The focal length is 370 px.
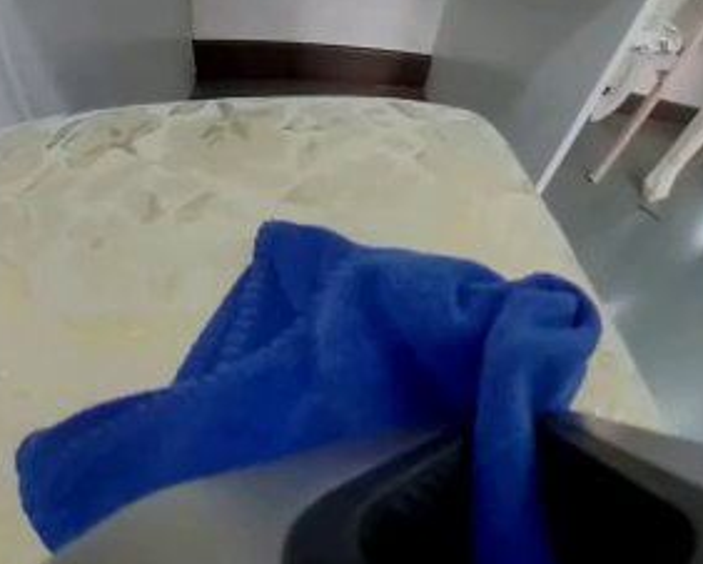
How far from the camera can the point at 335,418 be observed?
0.400 ft

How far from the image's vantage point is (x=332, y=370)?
4.83 inches

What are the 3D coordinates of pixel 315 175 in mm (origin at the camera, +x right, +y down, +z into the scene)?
(-17, -44, 163)

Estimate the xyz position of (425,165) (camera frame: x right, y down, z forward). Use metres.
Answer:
(0.032, -0.055, 0.170)

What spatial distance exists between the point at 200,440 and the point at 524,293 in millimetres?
113

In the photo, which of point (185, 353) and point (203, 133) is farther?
point (203, 133)

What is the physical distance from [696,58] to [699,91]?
0.633 ft

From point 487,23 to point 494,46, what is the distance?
2.59 inches

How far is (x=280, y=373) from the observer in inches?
5.05

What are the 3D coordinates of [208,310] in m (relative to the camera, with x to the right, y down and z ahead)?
(-0.048, 0.010, 0.134)

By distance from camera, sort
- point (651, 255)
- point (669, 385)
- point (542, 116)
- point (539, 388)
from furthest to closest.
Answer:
point (651, 255) → point (669, 385) → point (542, 116) → point (539, 388)

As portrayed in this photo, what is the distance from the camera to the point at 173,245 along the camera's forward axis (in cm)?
14.4

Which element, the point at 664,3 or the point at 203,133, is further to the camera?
the point at 664,3

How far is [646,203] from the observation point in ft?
2.57

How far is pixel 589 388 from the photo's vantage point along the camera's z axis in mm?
121

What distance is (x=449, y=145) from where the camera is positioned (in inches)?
7.07

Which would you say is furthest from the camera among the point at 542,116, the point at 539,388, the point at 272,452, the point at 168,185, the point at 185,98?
the point at 185,98

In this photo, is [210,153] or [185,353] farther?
[210,153]

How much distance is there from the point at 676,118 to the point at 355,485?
1.65 metres

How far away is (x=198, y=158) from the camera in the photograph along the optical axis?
0.542 ft

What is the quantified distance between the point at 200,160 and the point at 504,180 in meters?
0.14

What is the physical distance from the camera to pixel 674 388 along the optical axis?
21.67 inches

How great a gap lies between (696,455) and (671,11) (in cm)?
117.7
